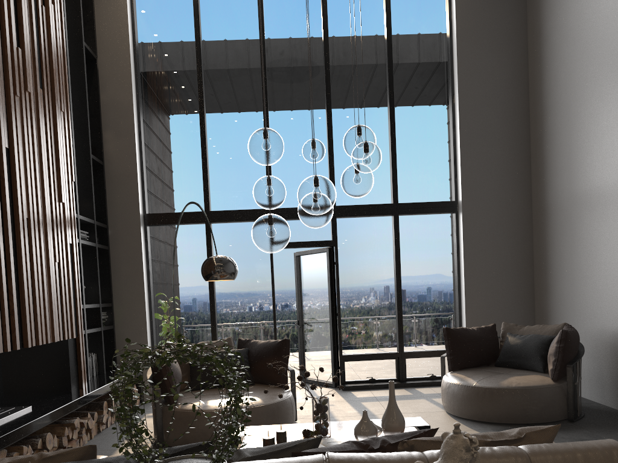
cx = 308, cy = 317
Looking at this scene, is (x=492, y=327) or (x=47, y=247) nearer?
(x=47, y=247)

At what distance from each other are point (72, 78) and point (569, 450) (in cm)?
682

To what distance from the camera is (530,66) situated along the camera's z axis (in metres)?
6.99

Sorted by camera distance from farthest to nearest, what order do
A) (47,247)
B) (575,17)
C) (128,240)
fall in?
1. (128,240)
2. (575,17)
3. (47,247)

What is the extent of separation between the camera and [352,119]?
7.26 meters

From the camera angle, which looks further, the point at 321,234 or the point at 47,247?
the point at 321,234

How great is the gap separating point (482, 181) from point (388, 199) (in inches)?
49.4

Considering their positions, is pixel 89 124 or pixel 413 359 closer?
pixel 89 124

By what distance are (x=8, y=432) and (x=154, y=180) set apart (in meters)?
4.38

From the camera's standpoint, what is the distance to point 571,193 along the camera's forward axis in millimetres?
6129

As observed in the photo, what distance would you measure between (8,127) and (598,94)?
5636 mm

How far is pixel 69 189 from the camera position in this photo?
5.37 metres

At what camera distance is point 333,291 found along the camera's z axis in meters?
7.34

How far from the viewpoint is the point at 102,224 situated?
6.73 metres

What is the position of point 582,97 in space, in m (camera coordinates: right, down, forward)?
(3.00, -2.42, 5.81)

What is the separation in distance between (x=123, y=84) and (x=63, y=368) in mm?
3907

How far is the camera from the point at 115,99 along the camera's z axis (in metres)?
6.88

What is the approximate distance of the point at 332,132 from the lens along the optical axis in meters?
7.15

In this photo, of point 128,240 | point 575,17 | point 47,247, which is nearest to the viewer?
point 47,247

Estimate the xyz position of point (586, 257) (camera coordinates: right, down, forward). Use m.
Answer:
(3.09, -0.67, 5.87)

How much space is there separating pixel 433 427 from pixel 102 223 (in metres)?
4.75

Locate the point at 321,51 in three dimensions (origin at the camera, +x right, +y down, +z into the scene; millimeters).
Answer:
(177, -3630, 7205)

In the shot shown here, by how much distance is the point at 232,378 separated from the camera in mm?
1354
